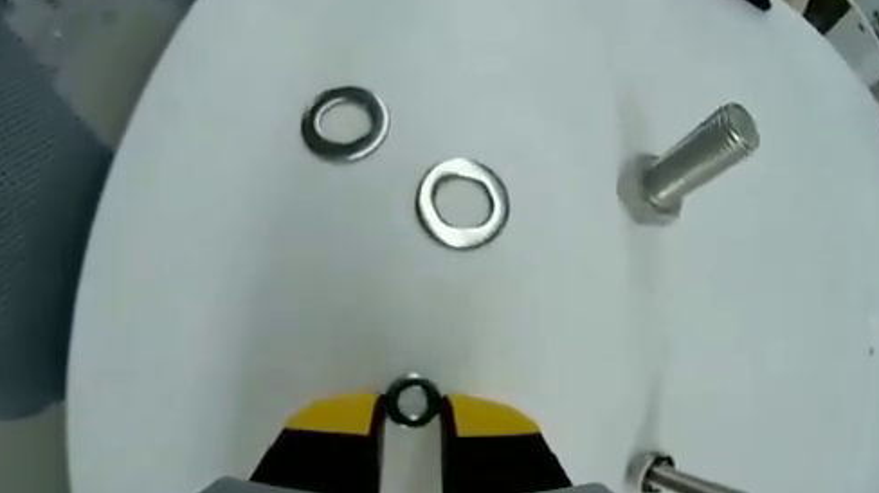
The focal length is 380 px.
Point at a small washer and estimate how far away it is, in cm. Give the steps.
Position in the image: (323, 148)
Edge pixels: (301, 124), (388, 124)
Size in pixels = 388 - 301 = 87 px
True size ≈ 3.6 cm
Distance from the camera = focal length · true size / size in pixels = 380 · 3.6 / 87 = 15.7 cm
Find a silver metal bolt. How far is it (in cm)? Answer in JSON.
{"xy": [656, 184], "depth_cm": 12.7}
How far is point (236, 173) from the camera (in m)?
0.145
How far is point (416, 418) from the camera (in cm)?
11.9
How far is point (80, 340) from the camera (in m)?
0.123
